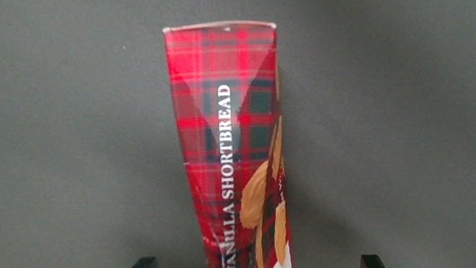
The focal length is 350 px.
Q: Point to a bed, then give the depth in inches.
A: I don't see the bed anywhere in the frame.
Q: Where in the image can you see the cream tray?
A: I don't see the cream tray anywhere in the frame.
